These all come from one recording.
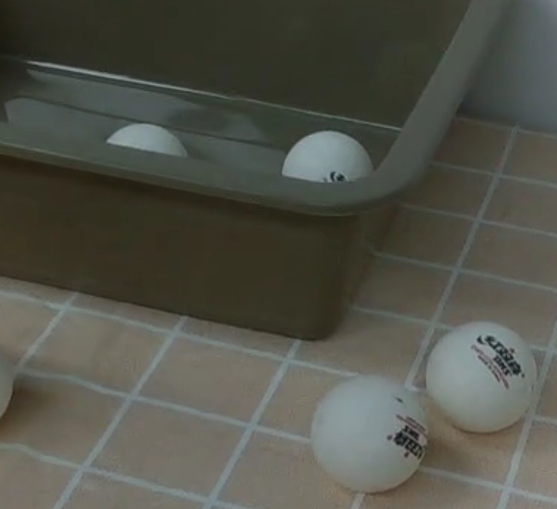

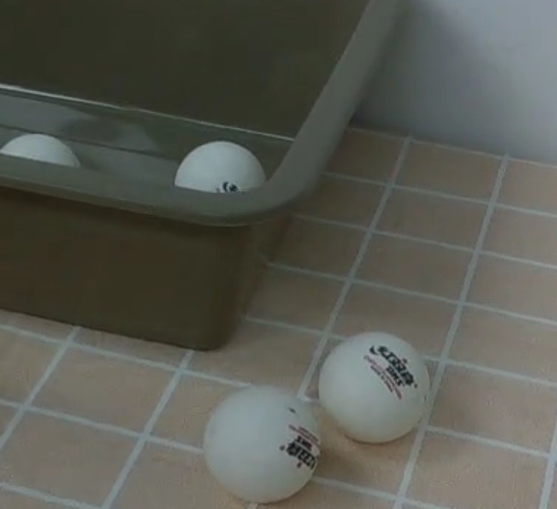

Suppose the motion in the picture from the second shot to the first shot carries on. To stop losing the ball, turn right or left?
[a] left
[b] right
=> b
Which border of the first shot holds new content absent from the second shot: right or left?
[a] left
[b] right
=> a
